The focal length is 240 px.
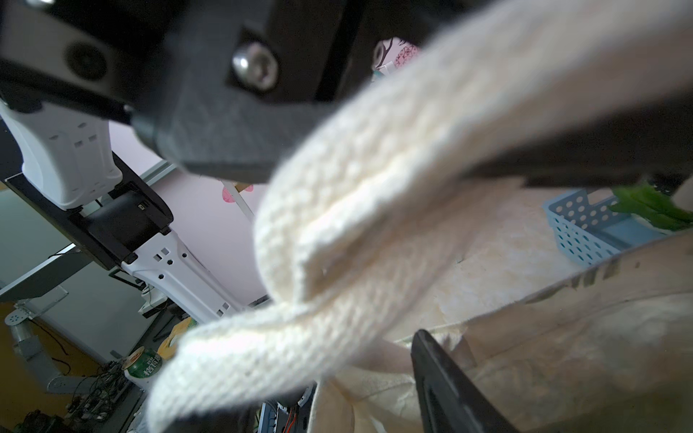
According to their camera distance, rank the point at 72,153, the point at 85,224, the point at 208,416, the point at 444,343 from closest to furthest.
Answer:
1. the point at 208,416
2. the point at 444,343
3. the point at 72,153
4. the point at 85,224

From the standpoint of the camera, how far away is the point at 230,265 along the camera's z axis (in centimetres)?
70.0

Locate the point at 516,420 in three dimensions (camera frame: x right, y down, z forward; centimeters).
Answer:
(11.5, 12.9, 15.6)

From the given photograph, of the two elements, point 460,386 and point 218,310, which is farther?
point 218,310

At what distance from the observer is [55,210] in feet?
0.838

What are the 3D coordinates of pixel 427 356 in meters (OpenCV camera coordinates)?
(0.029, 0.046, 0.079)

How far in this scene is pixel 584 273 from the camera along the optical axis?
0.119m

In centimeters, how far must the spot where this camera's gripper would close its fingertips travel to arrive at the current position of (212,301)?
29.9

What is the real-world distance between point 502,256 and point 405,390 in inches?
15.11

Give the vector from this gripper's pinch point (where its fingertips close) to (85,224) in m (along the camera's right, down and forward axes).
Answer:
(-0.276, -0.031, 0.173)

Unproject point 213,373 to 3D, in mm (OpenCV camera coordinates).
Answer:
(-25, 32, 50)

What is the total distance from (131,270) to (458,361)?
34.5cm

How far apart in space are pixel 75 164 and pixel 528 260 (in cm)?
58.7

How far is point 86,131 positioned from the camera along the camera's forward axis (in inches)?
7.51

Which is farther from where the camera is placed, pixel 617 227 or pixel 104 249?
pixel 617 227

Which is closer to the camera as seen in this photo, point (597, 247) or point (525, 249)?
point (597, 247)

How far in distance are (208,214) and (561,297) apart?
68.7 cm

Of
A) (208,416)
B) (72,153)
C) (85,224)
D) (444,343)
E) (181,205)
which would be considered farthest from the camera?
(181,205)

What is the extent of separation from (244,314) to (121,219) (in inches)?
13.02

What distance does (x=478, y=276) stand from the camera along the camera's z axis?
42.5 centimetres

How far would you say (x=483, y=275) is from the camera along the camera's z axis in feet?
1.389

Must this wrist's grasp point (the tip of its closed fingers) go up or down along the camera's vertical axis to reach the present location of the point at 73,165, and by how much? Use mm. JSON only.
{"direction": "up", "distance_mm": 83}

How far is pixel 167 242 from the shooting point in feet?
1.040

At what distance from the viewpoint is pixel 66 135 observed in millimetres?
182

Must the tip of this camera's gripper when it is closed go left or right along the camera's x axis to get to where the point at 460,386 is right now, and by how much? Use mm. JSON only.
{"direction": "right", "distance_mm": 34}

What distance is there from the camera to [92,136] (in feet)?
0.652

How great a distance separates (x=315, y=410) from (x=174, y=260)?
27.0 cm
